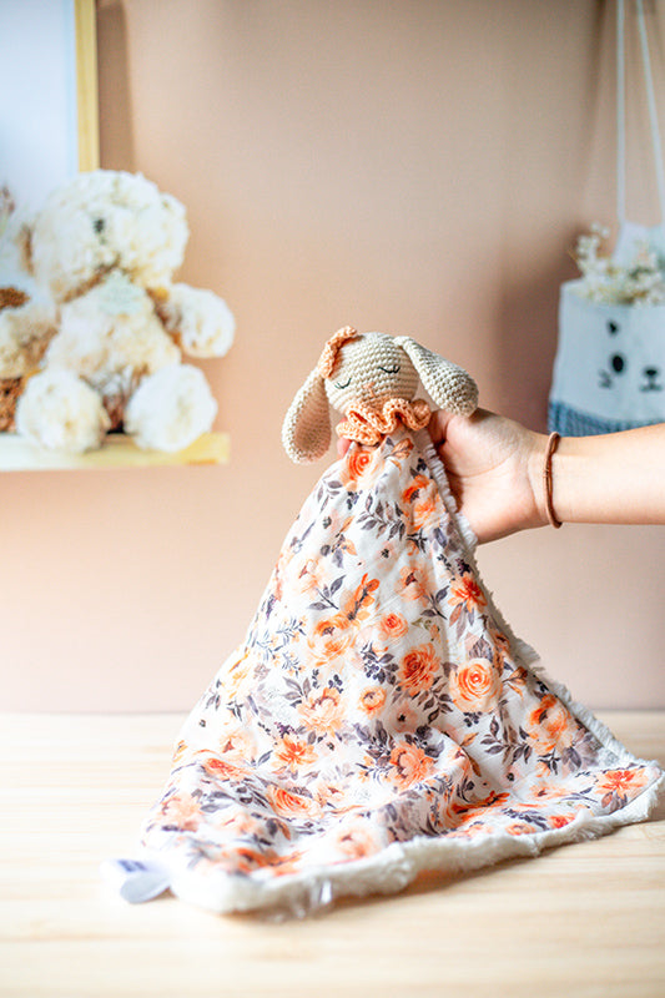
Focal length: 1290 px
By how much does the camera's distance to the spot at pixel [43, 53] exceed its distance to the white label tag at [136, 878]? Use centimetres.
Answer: 38.1cm
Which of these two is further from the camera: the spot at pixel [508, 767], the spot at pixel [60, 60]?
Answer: the spot at pixel [60, 60]
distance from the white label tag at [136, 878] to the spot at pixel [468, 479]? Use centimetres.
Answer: 38.1cm
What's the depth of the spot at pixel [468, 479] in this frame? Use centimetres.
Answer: 96.6cm
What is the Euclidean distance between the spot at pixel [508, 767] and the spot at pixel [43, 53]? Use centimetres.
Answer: 73.7cm
